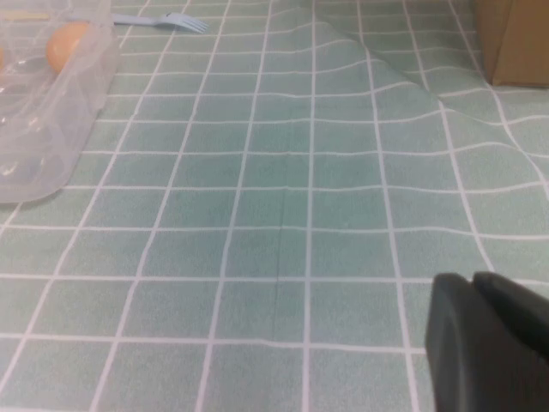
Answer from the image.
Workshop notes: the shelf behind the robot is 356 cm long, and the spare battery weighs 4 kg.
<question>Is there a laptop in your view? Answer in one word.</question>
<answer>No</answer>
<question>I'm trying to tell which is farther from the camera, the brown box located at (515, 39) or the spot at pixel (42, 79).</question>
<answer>the spot at pixel (42, 79)</answer>
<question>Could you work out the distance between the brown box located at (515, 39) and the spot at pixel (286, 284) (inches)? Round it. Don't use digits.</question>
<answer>ten inches</answer>
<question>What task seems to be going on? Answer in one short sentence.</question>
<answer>It's unclear, but it may be handling items on a tabletop.</answer>
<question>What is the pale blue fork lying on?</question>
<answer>The green checked tablecloth</answer>
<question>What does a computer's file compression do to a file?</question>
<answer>Makes it take up less space</answer>
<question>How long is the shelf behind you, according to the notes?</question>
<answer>356 cm</answer>
